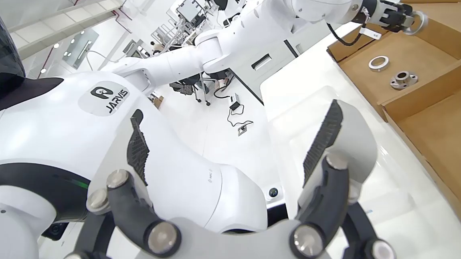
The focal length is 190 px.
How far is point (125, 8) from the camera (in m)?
5.46
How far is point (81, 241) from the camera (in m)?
0.06
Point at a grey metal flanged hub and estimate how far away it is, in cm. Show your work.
Location: (402, 81)
Opposite edges: (391, 85), (414, 74)
Size in pixels = sqrt((414 - 391)**2 + (85 - 74)**2) = 25 px
True size ~ 5.8 cm
Distance from the camera = focal length * true size / size in pixels = 190 * 5.8 / 25 = 44.1 cm
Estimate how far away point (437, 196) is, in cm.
28.6
